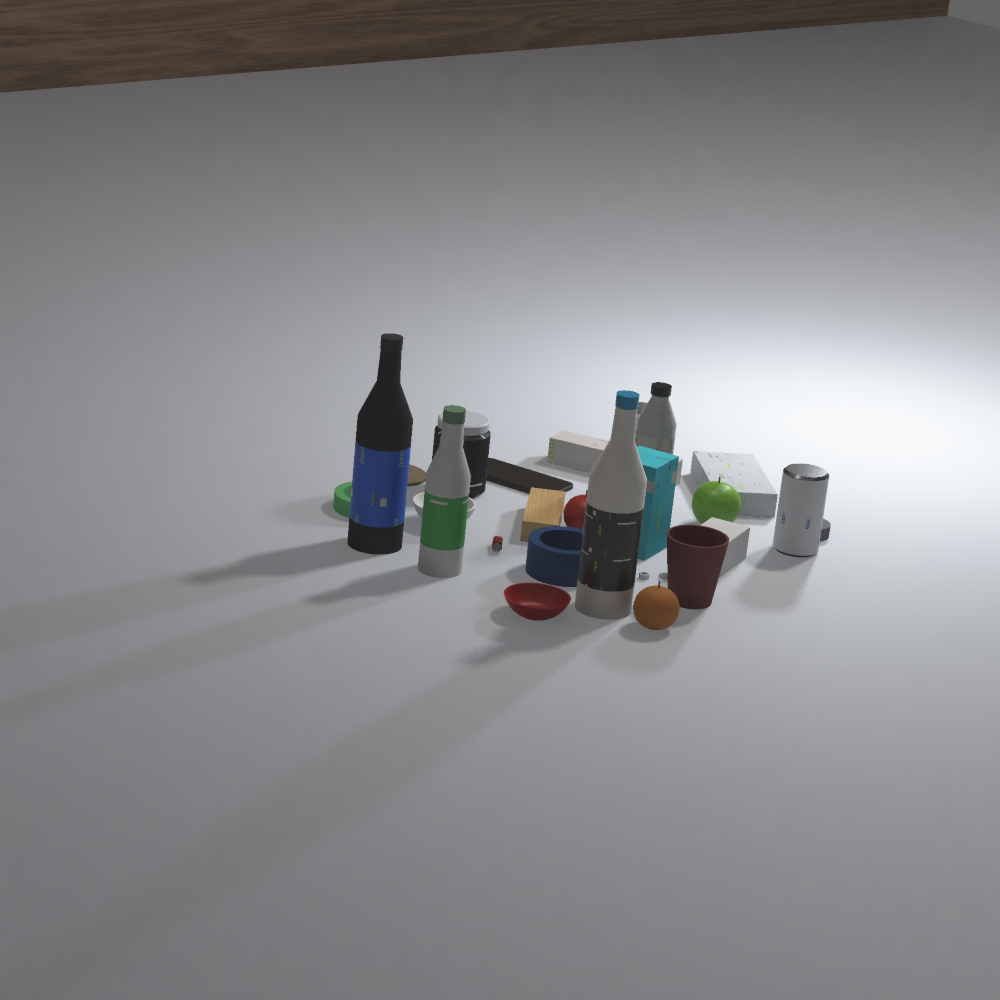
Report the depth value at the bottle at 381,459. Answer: 3.54 m or so.
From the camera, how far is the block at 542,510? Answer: The block at 542,510 sits about 3.73 m away.
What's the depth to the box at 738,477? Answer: The box at 738,477 sits about 3.92 m away.
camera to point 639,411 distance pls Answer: It's roughly 4.09 m from the lens.
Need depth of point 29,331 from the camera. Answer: It's about 4.39 m away.
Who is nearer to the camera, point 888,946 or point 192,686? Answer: Point 888,946.
